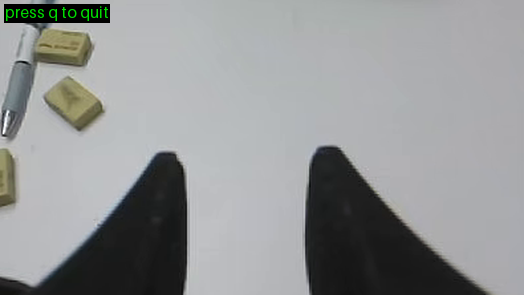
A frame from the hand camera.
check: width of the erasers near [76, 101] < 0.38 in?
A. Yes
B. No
B
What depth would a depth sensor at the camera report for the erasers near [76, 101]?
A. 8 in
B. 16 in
B
